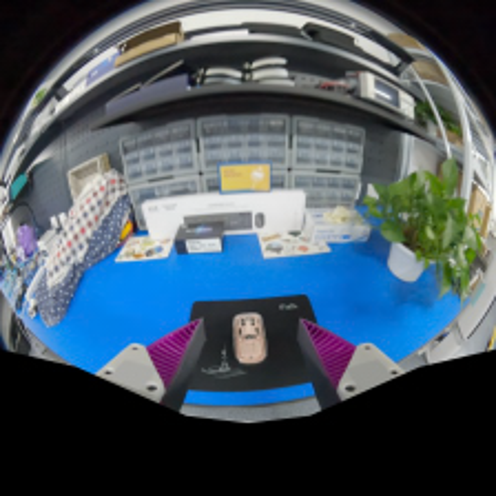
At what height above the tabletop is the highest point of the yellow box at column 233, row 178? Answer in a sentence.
Its top is 224 mm up.
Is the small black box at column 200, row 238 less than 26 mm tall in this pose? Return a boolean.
false
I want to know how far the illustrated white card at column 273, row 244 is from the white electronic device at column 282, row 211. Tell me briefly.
Estimated: 114 mm.
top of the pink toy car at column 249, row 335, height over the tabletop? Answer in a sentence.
It reaches 25 mm.
